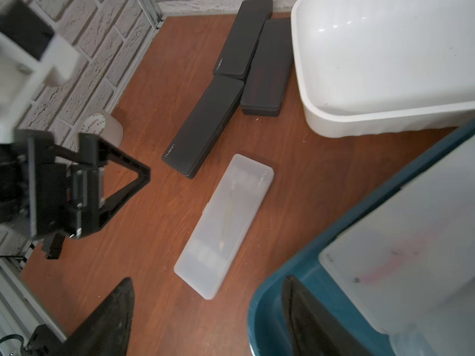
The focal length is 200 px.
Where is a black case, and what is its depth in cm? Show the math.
Pixel: (193, 142)
Opposite edges: (176, 169), (232, 78)
Span in pixels = √((232 - 176)² + (169 - 78)²) = 107 px
Actual span ≈ 19.6 cm
Depth = focal length · actual span / span in pixels = 200 · 19.6 / 107 = 36.6 cm
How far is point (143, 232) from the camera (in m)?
0.366
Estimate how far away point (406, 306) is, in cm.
15.8
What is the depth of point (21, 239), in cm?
48.9
